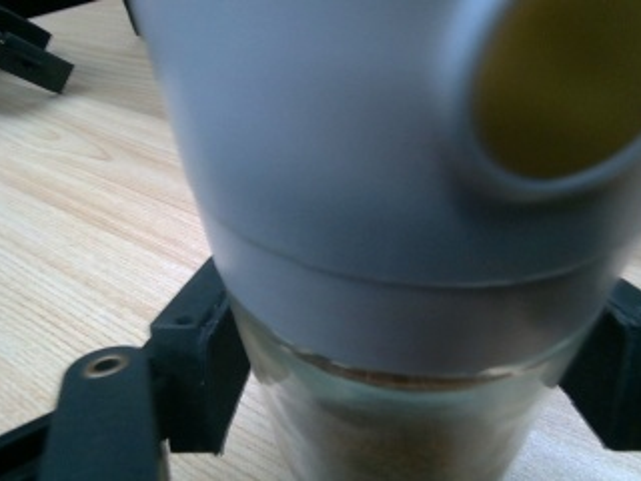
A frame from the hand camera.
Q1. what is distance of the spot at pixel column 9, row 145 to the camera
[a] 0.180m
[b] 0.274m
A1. b

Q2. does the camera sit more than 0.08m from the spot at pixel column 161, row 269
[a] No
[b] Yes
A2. b

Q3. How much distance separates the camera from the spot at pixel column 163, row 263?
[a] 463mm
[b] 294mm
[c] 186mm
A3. c

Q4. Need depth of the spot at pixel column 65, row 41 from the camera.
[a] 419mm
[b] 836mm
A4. a

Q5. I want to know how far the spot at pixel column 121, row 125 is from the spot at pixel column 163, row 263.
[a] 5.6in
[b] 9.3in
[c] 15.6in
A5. a

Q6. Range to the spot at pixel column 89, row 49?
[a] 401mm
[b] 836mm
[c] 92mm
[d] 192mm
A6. a

